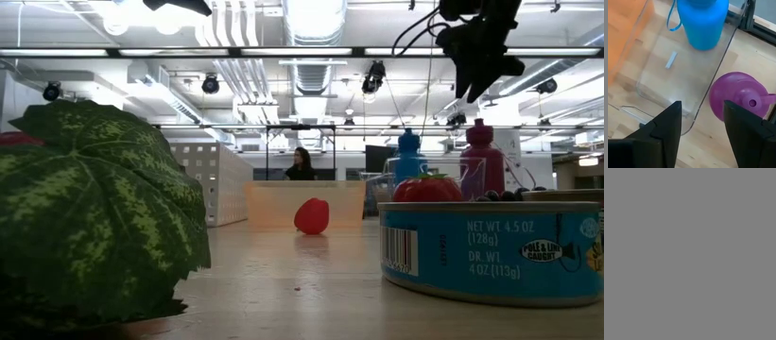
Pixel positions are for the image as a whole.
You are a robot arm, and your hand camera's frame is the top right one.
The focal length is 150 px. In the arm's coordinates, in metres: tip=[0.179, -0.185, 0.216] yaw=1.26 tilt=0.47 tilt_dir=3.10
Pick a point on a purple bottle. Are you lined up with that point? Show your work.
Purple bottle: pixel (738, 95)
Spot straight below the gripper: (708, 103)
Gap right in the picture ≈ 0.030 m
Gap up in the picture ≈ 0.010 m
Picture right, in the arm's axes = (cos(yaw), sin(yaw)) = (cos(1.26), sin(1.26)) = (0.306, 0.952)
Picture up, in the arm's axes = (-sin(yaw), cos(yaw)) = (-0.952, 0.306)
Move = gap right * picture right + gap up * picture up = 0.030 * (0.306, 0.952) + 0.010 * (-0.952, 0.306) = (0.000, 0.032) m
New position = tip + move = (0.179, -0.185) + (0.000, 0.032) = (0.179, -0.153) m
Distance to move = sqrt(0.000^2 + 0.032^2) = 0.032 m
Lined up (within 0.02 m)? 0.032 >= 0.02, so no
